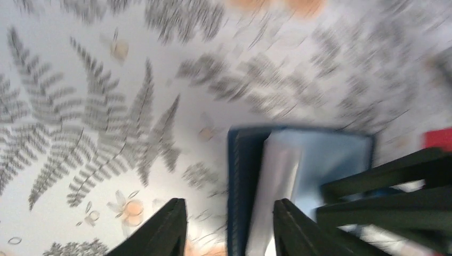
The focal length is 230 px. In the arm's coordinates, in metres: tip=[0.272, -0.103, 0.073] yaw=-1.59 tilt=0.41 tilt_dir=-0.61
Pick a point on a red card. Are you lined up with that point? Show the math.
Red card: at (437, 138)
Where the gripper would land: (209, 169)
Gap right in the image ≈ 0.196 m
Gap up in the image ≈ 0.013 m
Image right, in the arm's axes = (cos(yaw), sin(yaw)) = (cos(-1.59), sin(-1.59)) = (-0.019, -1.000)
Image up, in the arm's axes = (-sin(yaw), cos(yaw)) = (1.000, -0.019)
Move = gap right × image right + gap up × image up = 0.196 × (-0.019, -1.000) + 0.013 × (1.000, -0.019) = (0.009, -0.196) m
New position = tip + move = (0.272, -0.103) + (0.009, -0.196) = (0.281, -0.299) m
Distance to move = √(0.009² + (-0.196)²) = 0.196 m
Lined up (within 0.02 m)? 0.196 ≥ 0.02, so no
